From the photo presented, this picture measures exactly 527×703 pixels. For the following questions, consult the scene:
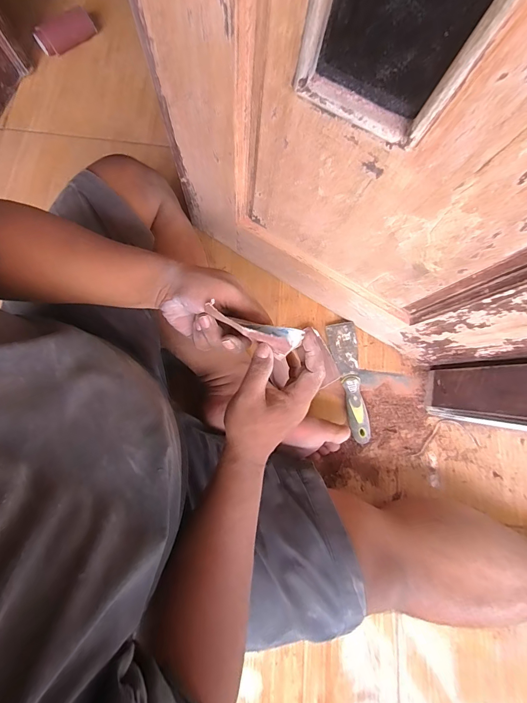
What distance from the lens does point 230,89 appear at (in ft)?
0.848

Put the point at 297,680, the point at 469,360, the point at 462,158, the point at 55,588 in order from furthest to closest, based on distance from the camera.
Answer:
the point at 297,680 > the point at 469,360 > the point at 462,158 > the point at 55,588

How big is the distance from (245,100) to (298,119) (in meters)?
0.054

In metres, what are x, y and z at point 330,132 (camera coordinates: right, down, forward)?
(0.054, -0.181, 0.255)

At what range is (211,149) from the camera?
35.2 cm

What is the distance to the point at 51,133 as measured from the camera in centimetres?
60.2

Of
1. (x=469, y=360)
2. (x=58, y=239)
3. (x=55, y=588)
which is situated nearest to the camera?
(x=55, y=588)

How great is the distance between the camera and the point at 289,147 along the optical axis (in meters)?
0.297

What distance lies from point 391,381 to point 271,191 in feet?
1.312

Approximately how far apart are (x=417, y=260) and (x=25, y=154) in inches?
29.20

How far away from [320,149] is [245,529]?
36.2 centimetres

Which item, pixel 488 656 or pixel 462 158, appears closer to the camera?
pixel 462 158

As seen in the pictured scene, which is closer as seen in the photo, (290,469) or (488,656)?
(290,469)

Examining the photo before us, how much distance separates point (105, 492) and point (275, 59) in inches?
13.29

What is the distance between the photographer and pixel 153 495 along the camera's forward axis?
0.307m

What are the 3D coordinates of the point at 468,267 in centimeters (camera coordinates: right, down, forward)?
(19.4, -8.5, 32.8)

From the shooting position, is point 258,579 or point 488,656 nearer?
point 258,579

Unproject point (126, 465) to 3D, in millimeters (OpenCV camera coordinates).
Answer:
(-113, 86, 296)

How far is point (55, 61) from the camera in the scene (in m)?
0.617

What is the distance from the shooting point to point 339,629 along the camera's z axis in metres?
0.465

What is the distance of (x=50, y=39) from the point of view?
59.3cm

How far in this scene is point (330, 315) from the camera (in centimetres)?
62.1

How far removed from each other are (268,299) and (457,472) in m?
0.429
